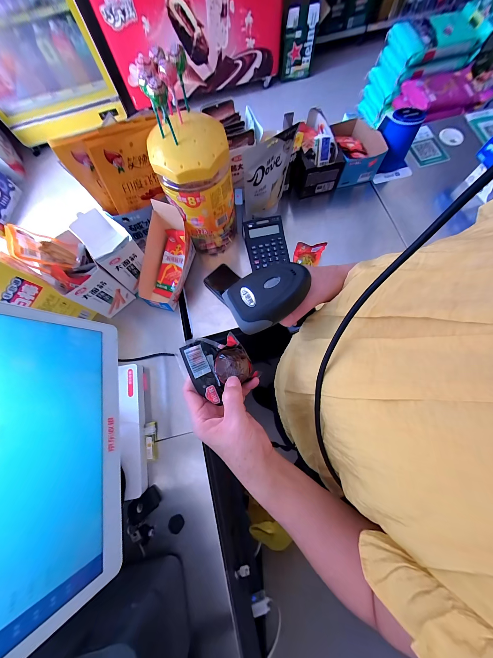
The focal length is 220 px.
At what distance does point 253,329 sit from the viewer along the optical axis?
227 millimetres

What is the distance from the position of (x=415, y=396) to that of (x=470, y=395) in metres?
0.028

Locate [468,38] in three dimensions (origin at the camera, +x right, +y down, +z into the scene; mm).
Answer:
(1389, -1819, 1379)

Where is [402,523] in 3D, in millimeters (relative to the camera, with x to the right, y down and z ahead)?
(104, 129, 146)

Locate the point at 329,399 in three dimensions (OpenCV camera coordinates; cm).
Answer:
(7.9, 6.7, 20.9)

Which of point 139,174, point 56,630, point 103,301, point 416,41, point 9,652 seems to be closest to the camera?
point 9,652

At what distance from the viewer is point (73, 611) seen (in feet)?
0.842

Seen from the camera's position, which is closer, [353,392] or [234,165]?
[353,392]

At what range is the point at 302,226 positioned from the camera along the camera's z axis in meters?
0.607

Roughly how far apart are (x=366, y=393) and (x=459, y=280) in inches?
4.55

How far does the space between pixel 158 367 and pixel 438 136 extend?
3.489ft

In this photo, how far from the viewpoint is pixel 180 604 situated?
14.67 inches

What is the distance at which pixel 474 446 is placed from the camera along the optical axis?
0.127 metres

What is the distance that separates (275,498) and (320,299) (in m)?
0.218

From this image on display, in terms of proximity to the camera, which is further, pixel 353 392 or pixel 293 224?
pixel 293 224

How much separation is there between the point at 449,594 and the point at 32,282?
0.606 meters

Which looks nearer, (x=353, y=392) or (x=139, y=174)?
(x=353, y=392)

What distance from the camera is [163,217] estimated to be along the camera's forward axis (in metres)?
0.500

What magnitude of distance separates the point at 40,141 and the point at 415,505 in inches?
117.51

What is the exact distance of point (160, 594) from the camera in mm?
329

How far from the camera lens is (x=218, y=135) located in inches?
14.84

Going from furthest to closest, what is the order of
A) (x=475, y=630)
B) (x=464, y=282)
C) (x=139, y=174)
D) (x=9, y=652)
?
(x=139, y=174) > (x=9, y=652) > (x=464, y=282) > (x=475, y=630)

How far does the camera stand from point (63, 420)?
1.025 ft
